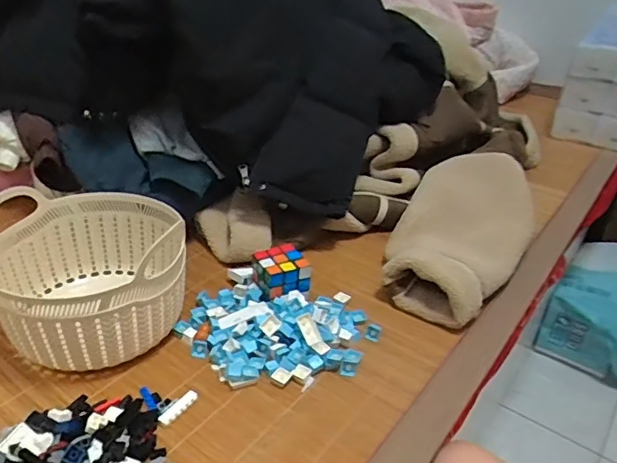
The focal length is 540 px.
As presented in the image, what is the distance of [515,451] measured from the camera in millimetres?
1174

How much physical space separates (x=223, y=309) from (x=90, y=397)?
0.192 metres

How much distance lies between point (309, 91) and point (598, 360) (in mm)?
999

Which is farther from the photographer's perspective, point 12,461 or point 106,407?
point 106,407

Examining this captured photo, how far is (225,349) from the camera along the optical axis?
633 millimetres

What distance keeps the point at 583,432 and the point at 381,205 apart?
72.9 cm

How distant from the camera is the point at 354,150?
87.9 centimetres

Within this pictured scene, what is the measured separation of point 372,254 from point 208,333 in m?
0.314

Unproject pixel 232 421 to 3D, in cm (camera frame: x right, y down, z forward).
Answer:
(-7.9, 19.8, 55.7)

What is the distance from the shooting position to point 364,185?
914 millimetres

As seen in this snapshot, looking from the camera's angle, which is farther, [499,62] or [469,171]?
[499,62]

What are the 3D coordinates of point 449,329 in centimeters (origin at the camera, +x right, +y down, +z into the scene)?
(17.9, 12.4, 69.5)

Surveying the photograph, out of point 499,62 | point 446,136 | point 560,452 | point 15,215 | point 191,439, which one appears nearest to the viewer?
point 191,439

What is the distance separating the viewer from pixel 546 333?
1.341 m

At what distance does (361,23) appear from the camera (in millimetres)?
897

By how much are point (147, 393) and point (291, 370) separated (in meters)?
0.159

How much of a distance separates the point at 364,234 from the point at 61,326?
0.503 meters

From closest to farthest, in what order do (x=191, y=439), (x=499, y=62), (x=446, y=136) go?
(x=191, y=439)
(x=446, y=136)
(x=499, y=62)

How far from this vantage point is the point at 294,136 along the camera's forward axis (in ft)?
2.642

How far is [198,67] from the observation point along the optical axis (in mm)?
695

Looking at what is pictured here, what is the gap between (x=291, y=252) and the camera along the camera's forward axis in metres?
0.723

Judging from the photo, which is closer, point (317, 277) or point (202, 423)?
point (202, 423)

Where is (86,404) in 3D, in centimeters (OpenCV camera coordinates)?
(-23.0, 17.9, 54.9)
